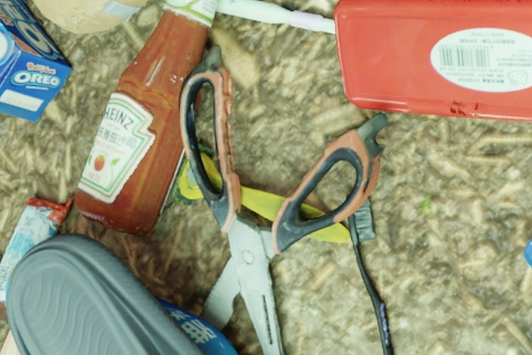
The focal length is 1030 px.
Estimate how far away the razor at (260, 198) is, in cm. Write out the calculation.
Edges: (176, 179), (348, 232)
True size parallel to the image plane: about 11.6 cm
Apparent size = sqrt((348 - 176)^2 + (232 - 179)^2) = 180 px
Depth = focal length * true size / apparent size = 1030 * 11.6 / 180 = 66.4 cm
